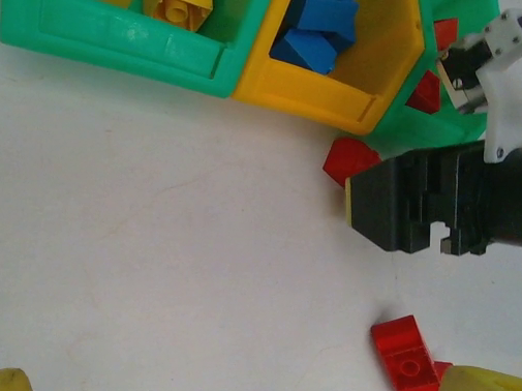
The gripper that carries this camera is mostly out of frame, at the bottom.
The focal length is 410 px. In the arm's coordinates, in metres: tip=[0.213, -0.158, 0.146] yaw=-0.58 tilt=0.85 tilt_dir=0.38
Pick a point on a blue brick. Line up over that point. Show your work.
Blue brick: at (304, 49)
Where the gripper would land: (89, 356)
Error right in the picture: about 0.116 m
Error up in the picture: about 0.195 m
Picture right, in the arm's axes = (cos(yaw), sin(yaw)) = (cos(-0.58), sin(-0.58)) = (0.836, -0.548)
Picture up, in the arm's axes = (-sin(yaw), cos(yaw)) = (0.548, 0.836)
Move = error right * picture right + error up * picture up = 0.116 * (0.836, -0.548) + 0.195 * (0.548, 0.836) = (0.204, 0.099) m
Target = tip + move = (0.213, -0.158) + (0.204, 0.099) = (0.417, -0.059) m
Length of the move = sqrt(0.204^2 + 0.099^2) = 0.227 m
Lined up before moving (within 0.02 m)? 0.227 >= 0.02, so no
